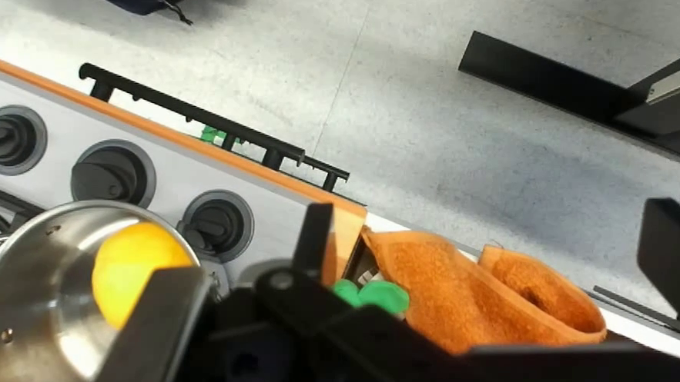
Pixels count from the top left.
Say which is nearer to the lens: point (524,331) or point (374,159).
point (524,331)
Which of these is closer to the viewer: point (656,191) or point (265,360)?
point (265,360)
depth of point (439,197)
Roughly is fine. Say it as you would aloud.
thirty-eight inches
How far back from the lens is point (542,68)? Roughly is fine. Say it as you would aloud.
thirty-eight inches
